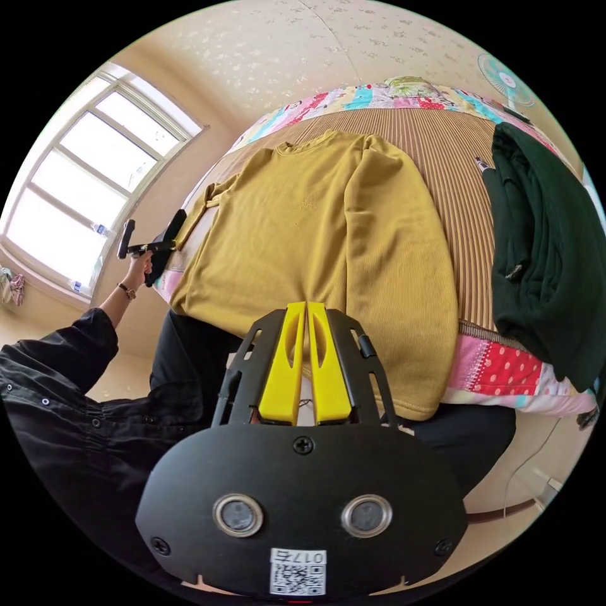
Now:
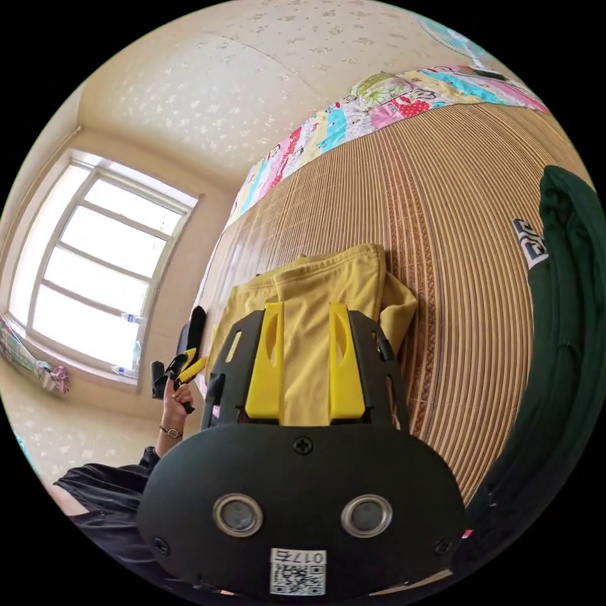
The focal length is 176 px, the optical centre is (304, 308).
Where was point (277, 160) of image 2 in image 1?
[296, 110]
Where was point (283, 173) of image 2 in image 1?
[303, 117]
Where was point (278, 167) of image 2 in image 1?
[297, 114]
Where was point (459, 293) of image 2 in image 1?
[433, 178]
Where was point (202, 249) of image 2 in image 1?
[191, 176]
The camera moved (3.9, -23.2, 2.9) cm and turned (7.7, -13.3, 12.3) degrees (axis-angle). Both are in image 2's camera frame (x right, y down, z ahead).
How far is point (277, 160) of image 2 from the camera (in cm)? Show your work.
Match in image 1: (296, 110)
Lens distortion: too large to triangulate
Estimated depth ≈ 84.0 cm
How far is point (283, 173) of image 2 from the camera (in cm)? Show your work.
Match in image 1: (303, 117)
Lens distortion: too large to triangulate
Estimated depth ≈ 66.1 cm
